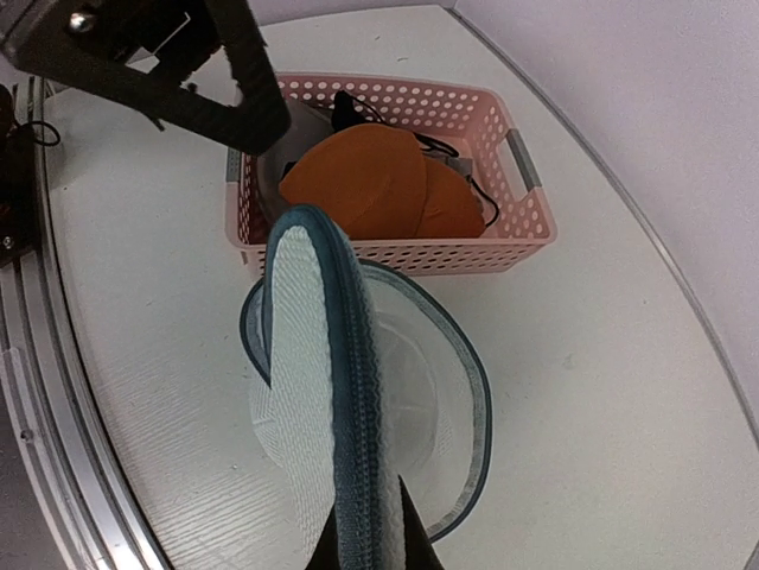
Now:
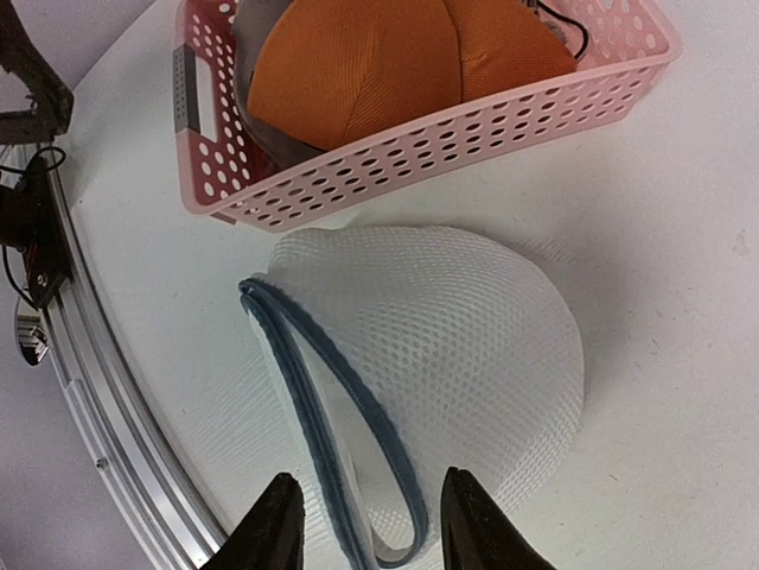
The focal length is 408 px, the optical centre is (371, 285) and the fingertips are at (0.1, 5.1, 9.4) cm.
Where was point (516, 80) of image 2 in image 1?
[449, 231]
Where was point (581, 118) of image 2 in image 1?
[482, 264]
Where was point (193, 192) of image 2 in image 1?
[237, 230]
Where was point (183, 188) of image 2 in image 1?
[228, 223]
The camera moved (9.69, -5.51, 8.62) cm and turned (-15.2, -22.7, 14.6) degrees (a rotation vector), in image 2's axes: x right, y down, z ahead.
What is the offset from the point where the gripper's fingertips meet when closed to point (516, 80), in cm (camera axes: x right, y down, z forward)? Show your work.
Match in image 1: (449, 231)
Lens distortion: too large to triangulate
Depth by eye ≈ 21.5 cm
Right of the camera ≈ 8.8 cm
Down from the camera ≈ -12.4 cm
From the fingertips = (right, down, depth) - fingertips = (8.8, -12.4, 21.5) - (0.1, 5.1, 9.4) = (8.7, -17.5, 12.1) cm
Between the fingers? no
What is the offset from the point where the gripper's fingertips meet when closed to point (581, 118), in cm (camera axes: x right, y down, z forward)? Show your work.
Match in image 1: (482, 264)
Lens distortion: too large to triangulate
Depth by eye ≈ 21.3 cm
Right of the camera ≈ 12.9 cm
Down from the camera ≈ -10.3 cm
From the fingertips = (right, down, depth) - fingertips = (12.9, -10.3, 21.3) - (0.1, 5.1, 9.4) = (12.8, -15.4, 11.9) cm
Between the fingers? no
